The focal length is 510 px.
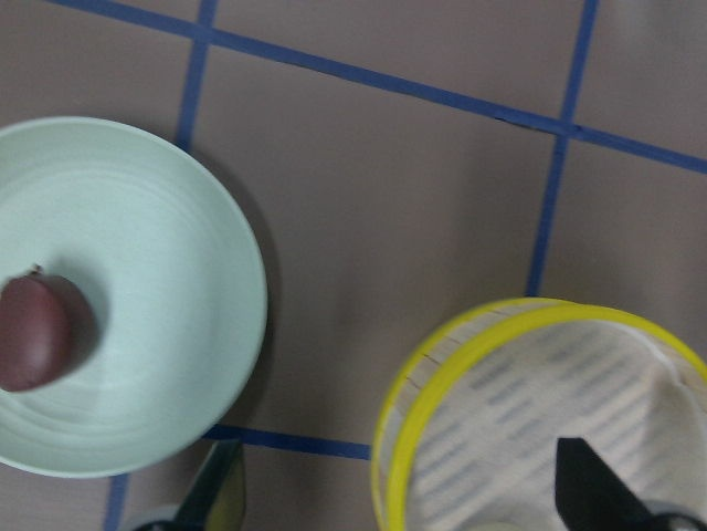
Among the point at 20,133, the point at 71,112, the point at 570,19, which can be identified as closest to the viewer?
the point at 20,133

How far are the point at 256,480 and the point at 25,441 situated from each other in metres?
0.14

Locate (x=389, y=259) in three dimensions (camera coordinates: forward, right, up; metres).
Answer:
(0.334, 0.020, 0.003)

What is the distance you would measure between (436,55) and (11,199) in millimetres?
274

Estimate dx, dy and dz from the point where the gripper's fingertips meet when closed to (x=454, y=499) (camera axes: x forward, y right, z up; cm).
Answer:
(12.7, 4.2, -7.4)

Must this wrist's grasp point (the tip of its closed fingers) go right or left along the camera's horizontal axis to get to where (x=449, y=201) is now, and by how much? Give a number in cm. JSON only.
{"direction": "right", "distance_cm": 4.8}

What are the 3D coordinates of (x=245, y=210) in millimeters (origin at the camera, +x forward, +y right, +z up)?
(319, -70, 34)

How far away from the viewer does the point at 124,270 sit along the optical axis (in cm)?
30.7

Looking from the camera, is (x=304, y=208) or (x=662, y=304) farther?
(x=662, y=304)

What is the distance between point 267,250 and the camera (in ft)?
1.06

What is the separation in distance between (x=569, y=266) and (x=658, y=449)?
0.12 metres

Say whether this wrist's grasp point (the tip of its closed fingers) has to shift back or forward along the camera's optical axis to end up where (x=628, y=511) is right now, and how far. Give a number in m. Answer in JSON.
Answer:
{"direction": "back", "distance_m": 0.049}

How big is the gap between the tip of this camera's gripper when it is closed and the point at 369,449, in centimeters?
18.7

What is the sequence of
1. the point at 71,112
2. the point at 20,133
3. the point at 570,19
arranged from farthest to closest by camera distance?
the point at 570,19 → the point at 71,112 → the point at 20,133

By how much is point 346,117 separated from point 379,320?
132mm

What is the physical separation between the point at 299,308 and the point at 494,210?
0.476 feet

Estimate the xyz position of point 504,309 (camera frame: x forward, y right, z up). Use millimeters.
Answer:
(310, 88, -27)

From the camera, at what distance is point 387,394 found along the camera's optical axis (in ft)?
1.10

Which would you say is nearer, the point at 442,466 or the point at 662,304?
the point at 442,466

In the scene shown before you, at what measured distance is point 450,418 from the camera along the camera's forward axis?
28.4 cm

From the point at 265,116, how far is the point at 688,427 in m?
0.32

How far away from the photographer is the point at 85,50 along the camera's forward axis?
0.991 feet

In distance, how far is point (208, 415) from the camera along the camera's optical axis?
0.959 ft

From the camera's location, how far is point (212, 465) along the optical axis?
131 millimetres

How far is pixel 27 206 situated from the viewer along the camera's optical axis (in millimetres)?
297

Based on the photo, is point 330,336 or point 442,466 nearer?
point 442,466

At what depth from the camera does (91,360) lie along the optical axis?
0.31m
